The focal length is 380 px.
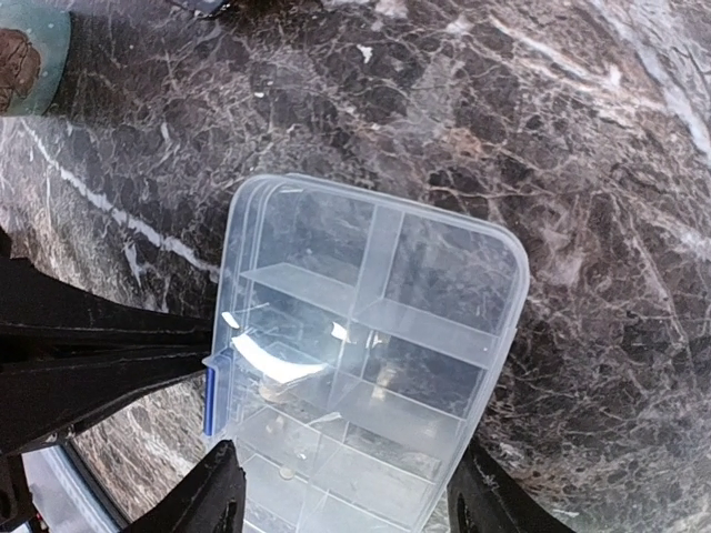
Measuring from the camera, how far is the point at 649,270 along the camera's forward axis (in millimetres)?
68

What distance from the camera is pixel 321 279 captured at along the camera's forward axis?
10.0 cm

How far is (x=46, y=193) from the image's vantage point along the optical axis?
183mm

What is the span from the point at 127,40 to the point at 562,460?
227 millimetres

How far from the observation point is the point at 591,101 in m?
0.07

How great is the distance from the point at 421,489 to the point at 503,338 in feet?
0.17

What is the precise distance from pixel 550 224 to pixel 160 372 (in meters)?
0.11

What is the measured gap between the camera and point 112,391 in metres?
0.09

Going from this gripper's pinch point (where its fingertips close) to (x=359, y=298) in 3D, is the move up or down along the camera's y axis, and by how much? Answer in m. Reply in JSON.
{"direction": "up", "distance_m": 0.044}

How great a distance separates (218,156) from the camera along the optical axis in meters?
0.12

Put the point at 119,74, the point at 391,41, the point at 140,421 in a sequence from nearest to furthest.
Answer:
1. the point at 391,41
2. the point at 119,74
3. the point at 140,421

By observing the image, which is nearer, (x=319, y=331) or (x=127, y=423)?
(x=319, y=331)

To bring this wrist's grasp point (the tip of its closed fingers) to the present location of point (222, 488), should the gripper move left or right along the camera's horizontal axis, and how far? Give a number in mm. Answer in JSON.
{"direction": "left", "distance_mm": 30}

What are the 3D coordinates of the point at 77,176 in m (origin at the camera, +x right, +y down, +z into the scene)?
(-0.140, -0.048, 0.161)

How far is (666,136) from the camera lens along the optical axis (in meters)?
0.06

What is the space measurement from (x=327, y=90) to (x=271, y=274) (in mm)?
53

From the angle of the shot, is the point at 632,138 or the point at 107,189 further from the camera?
the point at 107,189

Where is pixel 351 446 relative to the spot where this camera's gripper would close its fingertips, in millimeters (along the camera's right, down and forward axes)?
(1, 1, 10)

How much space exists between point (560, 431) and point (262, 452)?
0.304 ft

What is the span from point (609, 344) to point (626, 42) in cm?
7.2

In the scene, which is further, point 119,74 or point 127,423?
point 127,423

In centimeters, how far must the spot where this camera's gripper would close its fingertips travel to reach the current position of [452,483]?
3.2

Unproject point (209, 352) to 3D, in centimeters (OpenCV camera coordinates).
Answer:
(-4.2, 2.6, 11.0)

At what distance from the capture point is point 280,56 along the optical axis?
0.330 feet

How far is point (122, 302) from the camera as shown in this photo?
15.3 centimetres

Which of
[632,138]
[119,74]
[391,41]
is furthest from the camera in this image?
[119,74]

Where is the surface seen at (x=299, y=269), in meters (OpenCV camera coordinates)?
(-0.012, 0.001, 0.102)
